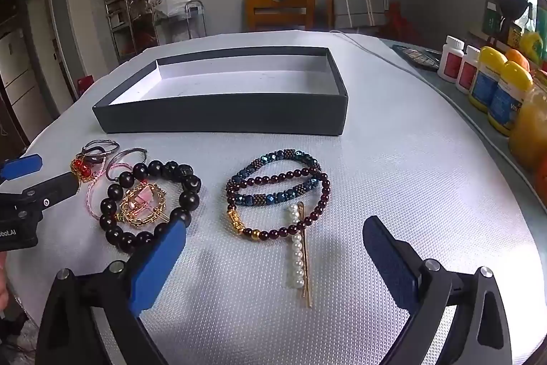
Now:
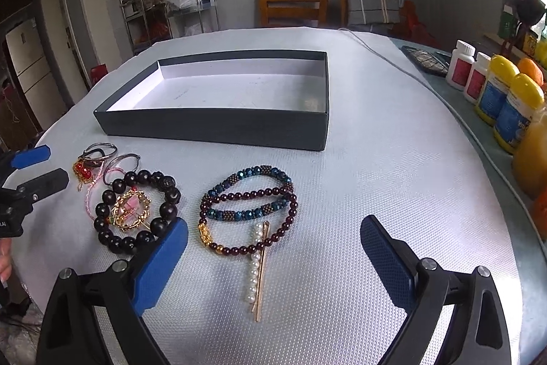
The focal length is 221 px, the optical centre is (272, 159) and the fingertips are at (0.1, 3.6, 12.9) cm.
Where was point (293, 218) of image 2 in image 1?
[328, 196]
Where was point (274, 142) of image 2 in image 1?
[292, 128]
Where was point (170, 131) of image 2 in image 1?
[178, 123]
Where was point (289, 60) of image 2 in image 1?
[291, 56]
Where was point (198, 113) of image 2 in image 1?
[213, 100]
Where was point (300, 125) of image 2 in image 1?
[319, 108]
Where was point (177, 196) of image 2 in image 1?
[198, 184]
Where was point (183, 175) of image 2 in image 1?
[199, 165]
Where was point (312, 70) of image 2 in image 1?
[314, 66]
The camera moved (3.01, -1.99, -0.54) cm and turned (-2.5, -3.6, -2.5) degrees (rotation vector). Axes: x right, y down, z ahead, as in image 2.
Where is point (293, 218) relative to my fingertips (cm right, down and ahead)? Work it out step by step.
In image 1: (328, 196)
Lens distortion: small
Corrected for the turn = (328, 196) rotated by (2.5, 3.6, 2.5) degrees = (341, 189)
Parallax in x = 341 - 293 = 48 px
Pixels from centre = 341 - 272 = 69 px
Depth = (focal length * move right - pixels from centre * move ahead) / parallax = (221 * 3.01 - 69 * (-0.54)) / 48 = (665.21 - (-37.26)) / 48 = 702.47 / 48 = 14.6 cm
Right of the camera = (x - centre x) * depth / focal length = (293 - 272) * 14.6 / 221 = 1.4 cm
Down from the camera = (y - centre y) * depth / focal length = (218 - 159) * 14.6 / 221 = 3.9 cm
From the fingertips = (right, down, depth) - fingertips = (1.4, 3.9, 14.6) - (0.1, 3.6, 12.9) = (1.3, 0.3, 1.7) cm
Between the fingers? no
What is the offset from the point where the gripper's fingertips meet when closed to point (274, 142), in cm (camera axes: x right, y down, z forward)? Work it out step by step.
In image 1: (292, 128)
Lens distortion: small
Corrected for the turn = (292, 128) rotated by (2.5, 3.6, 2.5) degrees = (308, 119)
Parallax in x = 308 - 274 = 34 px
Pixels from centre = 308 - 272 = 36 px
Depth = (focal length * move right - pixels from centre * move ahead) / parallax = (221 * 3.01 - 36 * (-0.54)) / 34 = (665.21 - (-19.44)) / 34 = 684.65 / 34 = 20.1 cm
Right of the camera = (x - centre x) * depth / focal length = (274 - 272) * 20.1 / 221 = 0.2 cm
Down from the camera = (y - centre y) * depth / focal length = (142 - 159) * 20.1 / 221 = -1.5 cm
From the fingertips = (right, down, depth) - fingertips = (0.2, -1.5, 20.1) - (0.1, 3.6, 12.9) = (0.1, -5.1, 7.2) cm
Between the fingers? no
